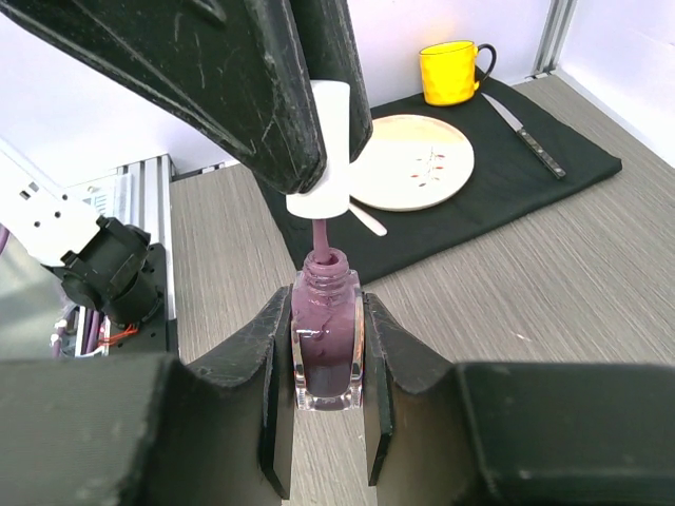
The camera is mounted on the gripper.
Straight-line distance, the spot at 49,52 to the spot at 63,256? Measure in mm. It comes to 351 millimetres.
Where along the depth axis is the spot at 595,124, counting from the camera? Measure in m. Close to 0.639 metres.
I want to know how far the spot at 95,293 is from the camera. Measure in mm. About 422 millimetres from the camera.
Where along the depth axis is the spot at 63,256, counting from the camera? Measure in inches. Its depth is about 15.2 inches.
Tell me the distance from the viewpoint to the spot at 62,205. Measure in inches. The spot at 62,205 sits about 15.0 inches away.
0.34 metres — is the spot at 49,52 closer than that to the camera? No
